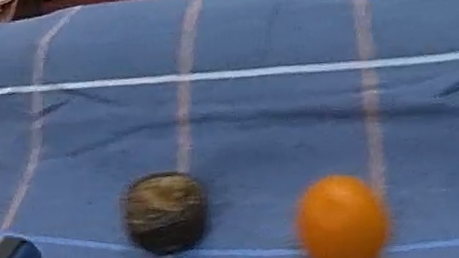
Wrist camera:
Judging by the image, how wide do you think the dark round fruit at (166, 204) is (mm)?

about 36 mm

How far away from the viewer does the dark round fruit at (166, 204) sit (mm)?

about 213 mm

